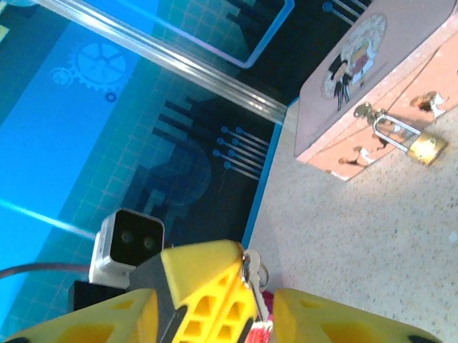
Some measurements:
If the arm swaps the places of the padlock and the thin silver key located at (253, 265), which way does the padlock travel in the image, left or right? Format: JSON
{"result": "left"}
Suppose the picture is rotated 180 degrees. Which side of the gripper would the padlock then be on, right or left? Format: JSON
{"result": "left"}
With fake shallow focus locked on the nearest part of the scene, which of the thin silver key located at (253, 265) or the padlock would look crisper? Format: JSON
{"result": "the thin silver key"}
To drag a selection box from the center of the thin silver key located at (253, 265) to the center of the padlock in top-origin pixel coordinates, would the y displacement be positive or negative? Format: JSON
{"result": "negative"}
